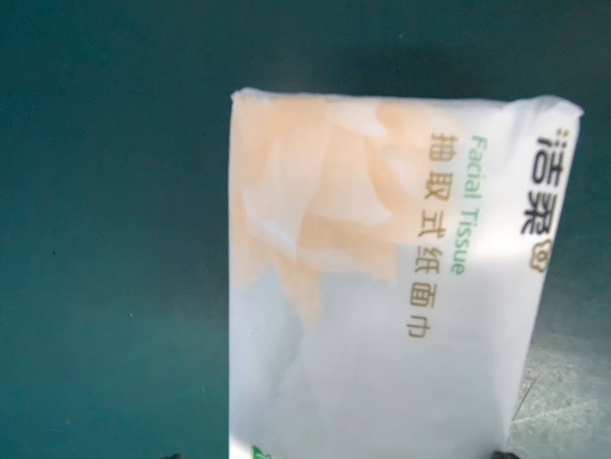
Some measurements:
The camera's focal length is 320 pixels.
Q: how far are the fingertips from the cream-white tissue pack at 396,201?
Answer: 3 inches
